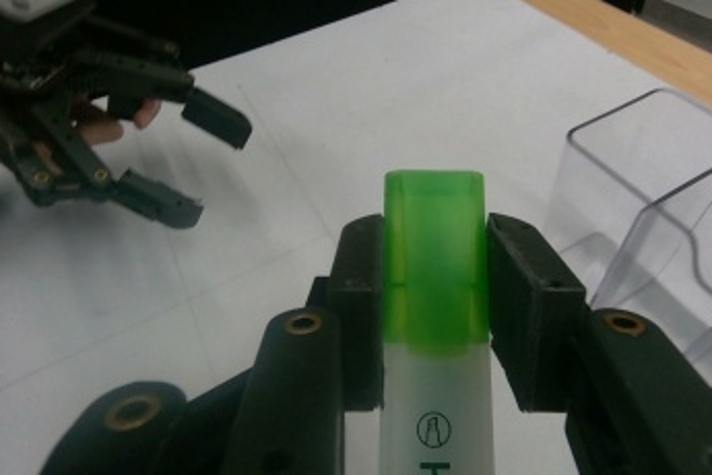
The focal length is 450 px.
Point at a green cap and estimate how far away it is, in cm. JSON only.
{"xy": [434, 201], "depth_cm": 8.7}
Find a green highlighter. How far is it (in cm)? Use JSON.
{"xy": [436, 418], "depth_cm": 7.5}
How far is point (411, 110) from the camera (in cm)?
35.8
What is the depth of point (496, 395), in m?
0.216
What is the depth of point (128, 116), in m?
0.278
